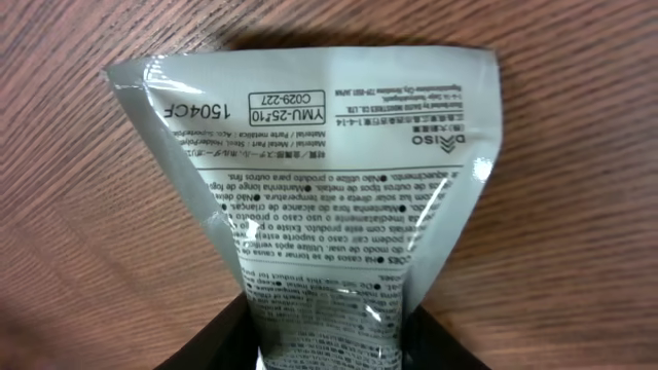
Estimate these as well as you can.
* **the silver-grey pouch at x=320, y=176 position wrt fingertips:** left by 0.1 centimetres, then up by 4.5 centimetres, then back by 1.1 centimetres
